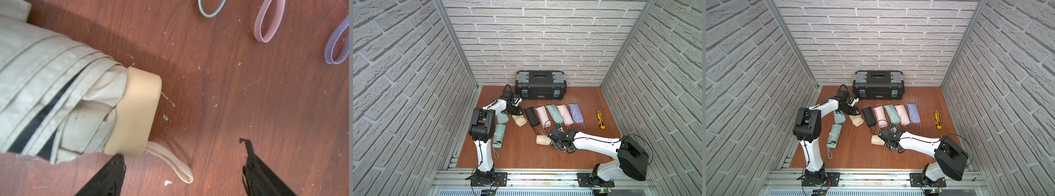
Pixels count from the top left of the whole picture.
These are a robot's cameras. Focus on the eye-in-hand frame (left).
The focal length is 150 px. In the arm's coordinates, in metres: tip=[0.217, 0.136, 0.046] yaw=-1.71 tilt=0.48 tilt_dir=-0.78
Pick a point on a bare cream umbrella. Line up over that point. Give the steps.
Bare cream umbrella: at (46, 88)
Where the gripper would land: (175, 135)
Error right in the image ~ -0.070 m
Error up in the image ~ 0.047 m
Image right, in the arm's axes = (cos(yaw), sin(yaw)) = (cos(-1.71), sin(-1.71)) = (-0.139, -0.990)
Image up, in the arm's axes = (-sin(yaw), cos(yaw)) = (0.990, -0.139)
Move = error right * image right + error up * image up = -0.070 * (-0.139, -0.990) + 0.047 * (0.990, -0.139) = (0.056, 0.063) m
New position = tip + move = (0.217, 0.136) + (0.056, 0.063) = (0.273, 0.199) m
Length of the move = sqrt(0.056**2 + 0.063**2) = 0.084 m
Lined up before moving (within 0.02 m)? 0.084 >= 0.02, so no
